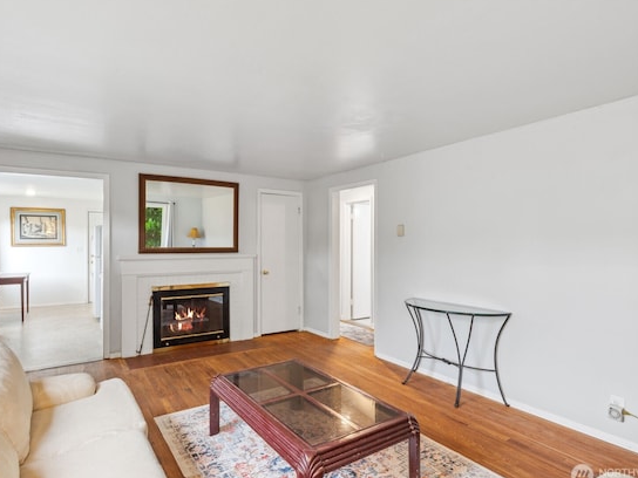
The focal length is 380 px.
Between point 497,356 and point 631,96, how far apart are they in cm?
208

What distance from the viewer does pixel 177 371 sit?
3.74 m

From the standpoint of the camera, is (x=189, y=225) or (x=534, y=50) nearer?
(x=534, y=50)

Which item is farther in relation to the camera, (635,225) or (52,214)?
(52,214)

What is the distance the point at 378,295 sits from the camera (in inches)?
173

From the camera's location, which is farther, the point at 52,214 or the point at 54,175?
the point at 52,214

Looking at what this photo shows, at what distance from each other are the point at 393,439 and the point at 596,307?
5.89 feet

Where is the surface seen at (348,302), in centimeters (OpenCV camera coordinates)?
(50, 109, 641)

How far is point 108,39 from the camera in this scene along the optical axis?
5.56 feet

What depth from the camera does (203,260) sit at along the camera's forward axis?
15.6 ft

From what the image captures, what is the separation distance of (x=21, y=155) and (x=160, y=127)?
1856 millimetres

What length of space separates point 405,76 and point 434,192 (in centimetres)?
179

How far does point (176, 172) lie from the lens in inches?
181

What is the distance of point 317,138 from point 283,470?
255cm

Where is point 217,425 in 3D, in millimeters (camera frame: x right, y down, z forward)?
(-690, 1269, 2510)

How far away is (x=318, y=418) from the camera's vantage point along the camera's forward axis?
6.50 ft

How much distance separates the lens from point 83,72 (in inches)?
78.8

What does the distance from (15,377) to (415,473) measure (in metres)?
2.05

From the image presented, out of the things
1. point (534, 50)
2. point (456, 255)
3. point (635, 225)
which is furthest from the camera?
point (456, 255)

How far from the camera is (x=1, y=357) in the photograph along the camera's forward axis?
71.5 inches

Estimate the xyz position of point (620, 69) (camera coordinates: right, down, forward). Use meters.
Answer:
(1.63, -0.92, 2.12)

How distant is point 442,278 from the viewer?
12.0 feet

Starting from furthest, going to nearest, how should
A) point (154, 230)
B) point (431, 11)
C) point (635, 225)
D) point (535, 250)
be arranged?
point (154, 230) > point (535, 250) > point (635, 225) > point (431, 11)
